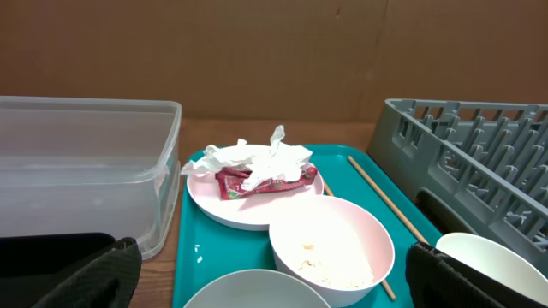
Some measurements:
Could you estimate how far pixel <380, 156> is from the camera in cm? around 49.6 centimeters
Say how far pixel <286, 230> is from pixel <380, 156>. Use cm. around 27.1 centimeters
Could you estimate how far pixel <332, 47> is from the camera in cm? around 57.6 centimeters
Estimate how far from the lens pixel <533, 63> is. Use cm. around 66.4 centimeters
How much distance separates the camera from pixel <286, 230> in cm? around 30.7 centimeters
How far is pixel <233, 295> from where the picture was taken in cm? around 22.4 centimeters
